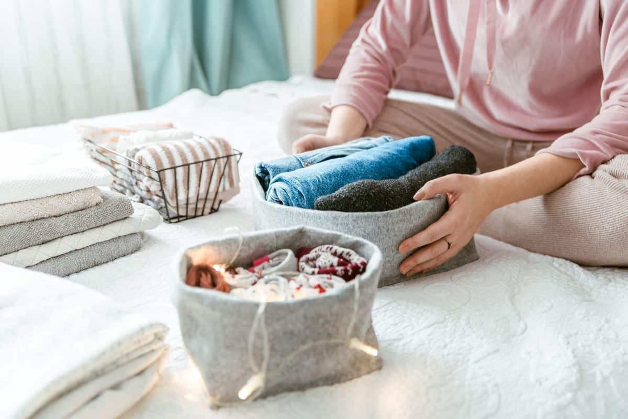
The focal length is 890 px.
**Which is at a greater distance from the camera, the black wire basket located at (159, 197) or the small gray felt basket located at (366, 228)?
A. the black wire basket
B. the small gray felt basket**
A

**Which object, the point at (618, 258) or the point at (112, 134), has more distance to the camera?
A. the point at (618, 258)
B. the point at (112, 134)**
B

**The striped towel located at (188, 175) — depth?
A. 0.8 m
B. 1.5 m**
B

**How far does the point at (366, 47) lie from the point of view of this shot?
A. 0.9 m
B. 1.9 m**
B

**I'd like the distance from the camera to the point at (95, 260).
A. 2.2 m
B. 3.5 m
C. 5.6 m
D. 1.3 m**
D

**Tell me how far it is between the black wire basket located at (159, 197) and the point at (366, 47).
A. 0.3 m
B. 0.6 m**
B

